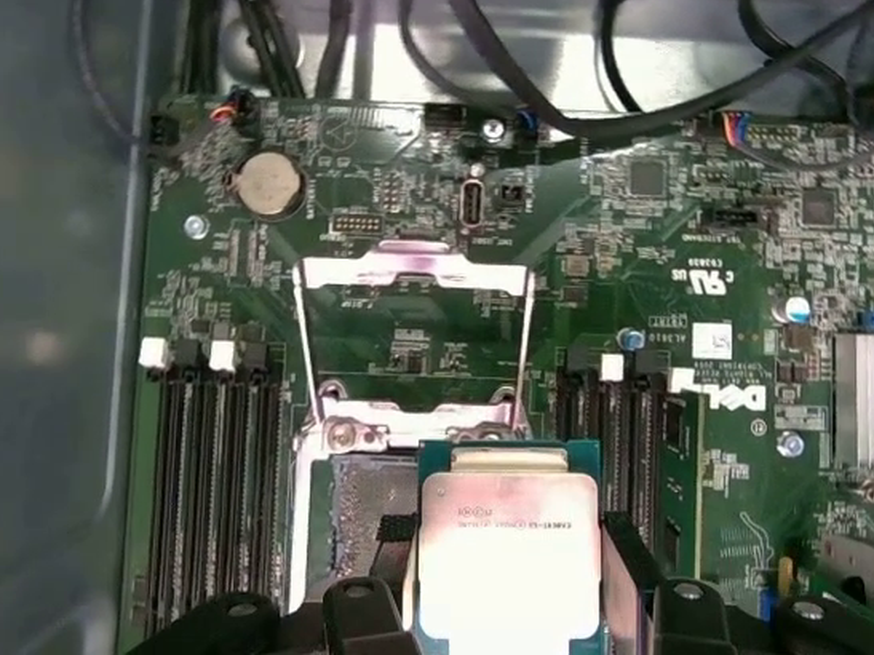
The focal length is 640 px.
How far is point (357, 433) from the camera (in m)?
0.191
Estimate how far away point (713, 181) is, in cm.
21.0
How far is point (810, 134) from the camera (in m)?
0.212
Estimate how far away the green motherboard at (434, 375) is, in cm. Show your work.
Real size: about 22.0 cm
Opposite edges: (141, 375), (841, 375)
Size in the image = 841 - 141 = 700 px
Distance = focal length * real size / size in the image = 640 * 22.0 / 700 = 20.1 cm
